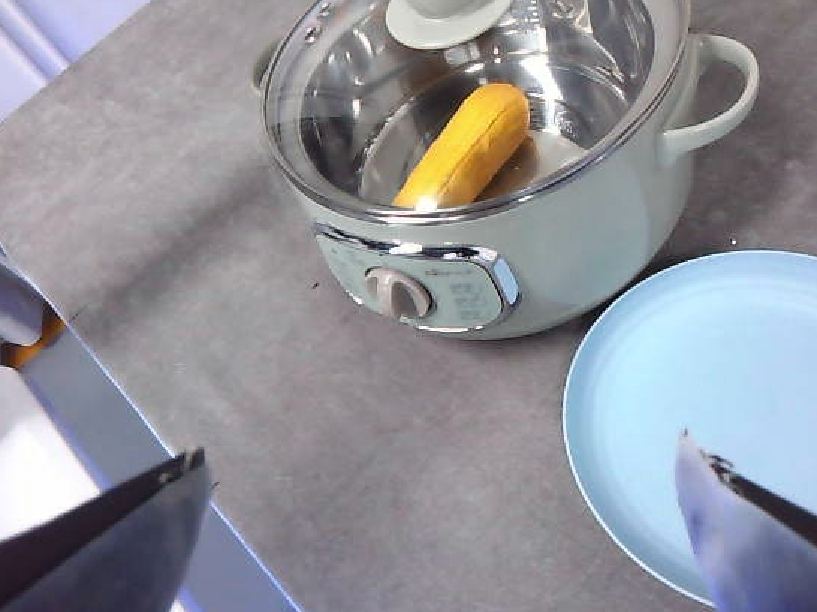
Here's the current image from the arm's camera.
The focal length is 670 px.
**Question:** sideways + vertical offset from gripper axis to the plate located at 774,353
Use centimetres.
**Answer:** 18.2cm right; 7.3cm down

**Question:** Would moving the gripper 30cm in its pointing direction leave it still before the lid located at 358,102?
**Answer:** Yes

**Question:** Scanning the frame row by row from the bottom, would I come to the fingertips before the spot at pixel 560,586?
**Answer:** No

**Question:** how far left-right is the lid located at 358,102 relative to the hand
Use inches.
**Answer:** 2.3in left

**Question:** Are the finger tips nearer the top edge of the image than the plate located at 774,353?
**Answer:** No

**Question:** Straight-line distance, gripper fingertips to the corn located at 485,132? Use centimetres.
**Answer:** 31.3cm

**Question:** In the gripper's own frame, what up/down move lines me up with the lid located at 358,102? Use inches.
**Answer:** 2.2in up

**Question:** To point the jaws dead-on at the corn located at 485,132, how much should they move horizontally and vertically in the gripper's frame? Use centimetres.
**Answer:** 2.3cm right; 4.0cm up

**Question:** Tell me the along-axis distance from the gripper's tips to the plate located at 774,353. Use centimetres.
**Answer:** 23.3cm

